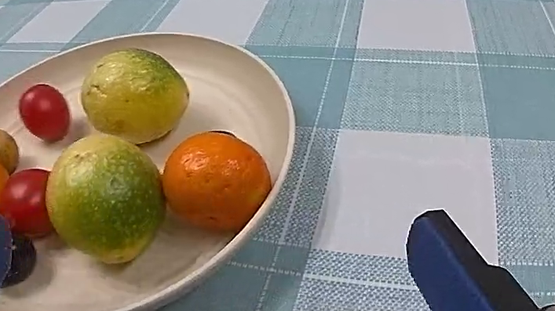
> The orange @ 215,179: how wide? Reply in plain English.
Just about 3.8cm.
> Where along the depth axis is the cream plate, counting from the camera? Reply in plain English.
That's 18.1cm.
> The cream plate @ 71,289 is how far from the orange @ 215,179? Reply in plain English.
Somewhere around 8.0cm.
